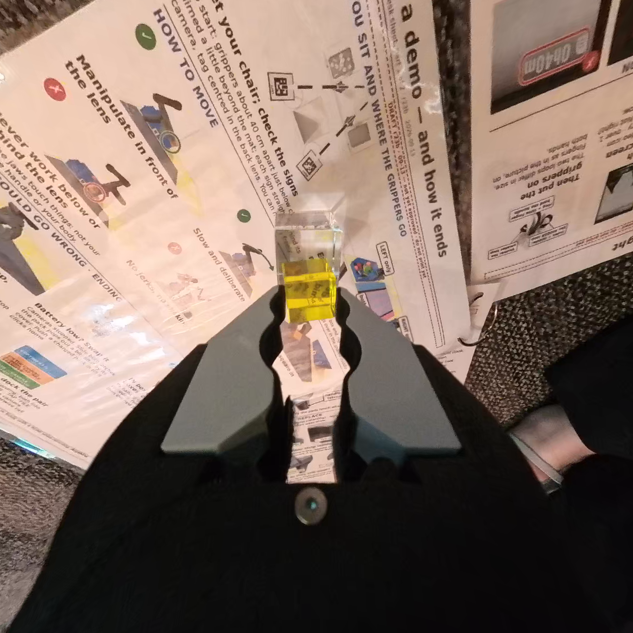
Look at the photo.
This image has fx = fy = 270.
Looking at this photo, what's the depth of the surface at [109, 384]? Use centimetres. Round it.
roughly 24 centimetres

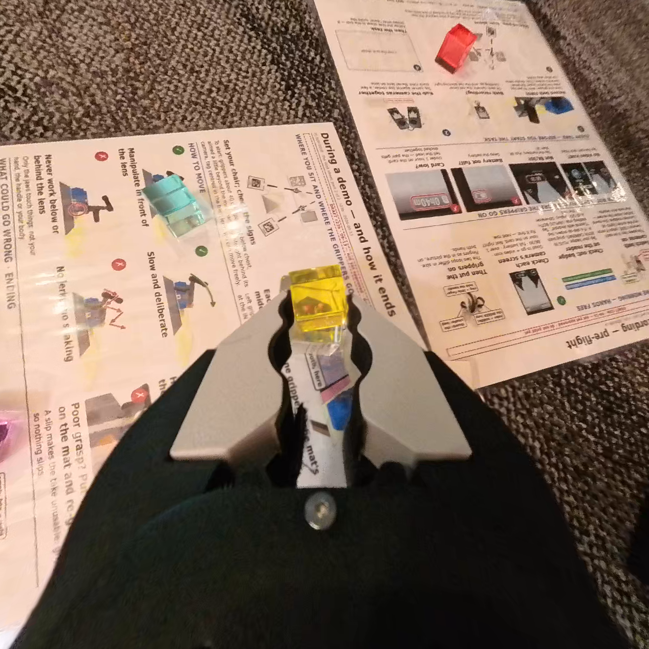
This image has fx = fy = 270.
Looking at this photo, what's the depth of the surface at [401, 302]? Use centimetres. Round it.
roughly 21 centimetres

